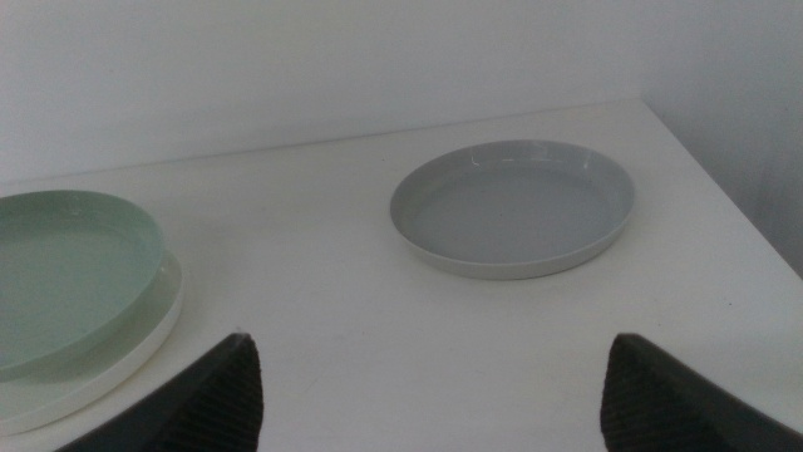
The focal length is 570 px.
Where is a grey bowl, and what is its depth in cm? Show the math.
Pixel: (515, 206)
Edges: (389, 209), (631, 209)
Size in the image = 631 - 389 = 242 px
Physical size ≈ 17.7 cm
Distance from the camera = focal length × physical size / size in the image = 570 × 17.7 / 242 = 41.7 cm
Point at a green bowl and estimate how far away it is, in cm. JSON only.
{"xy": [62, 271], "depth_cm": 45.4}
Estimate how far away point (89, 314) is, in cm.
40.9
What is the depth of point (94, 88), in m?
0.611
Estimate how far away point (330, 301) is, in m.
0.392
